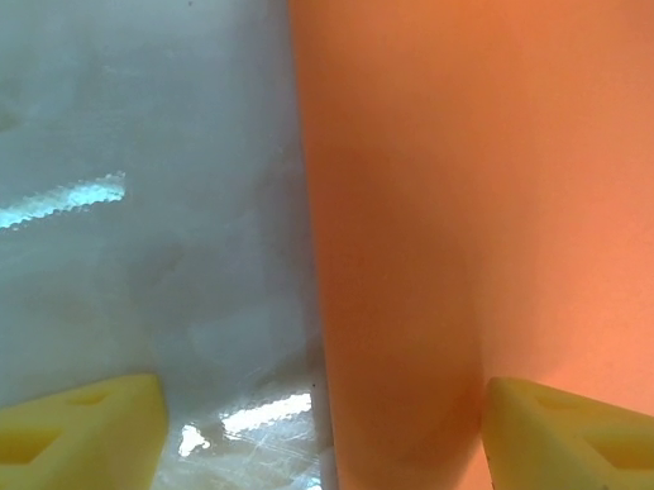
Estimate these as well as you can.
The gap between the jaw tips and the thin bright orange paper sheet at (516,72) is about 2.8 inches.
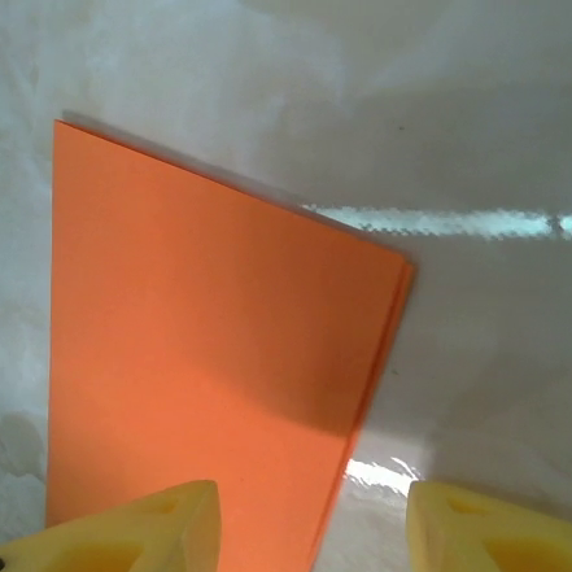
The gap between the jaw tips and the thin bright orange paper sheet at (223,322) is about 1.7 inches.
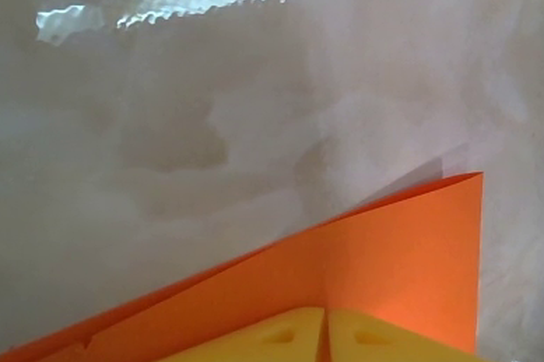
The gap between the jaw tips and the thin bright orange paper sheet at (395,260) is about 0.7 inches.
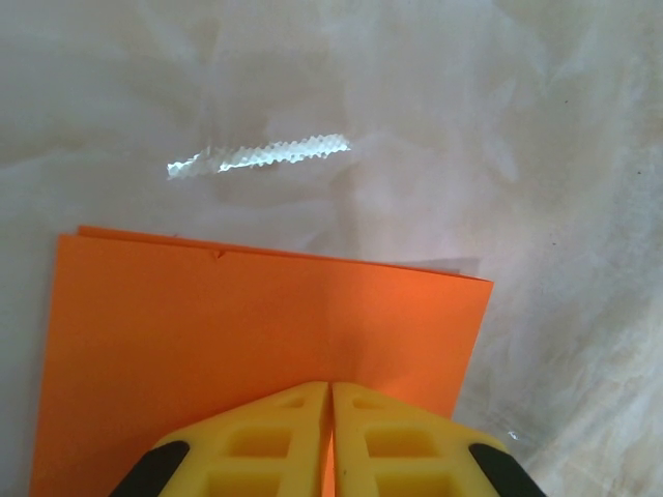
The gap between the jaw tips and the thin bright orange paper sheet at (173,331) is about 1.6 inches.
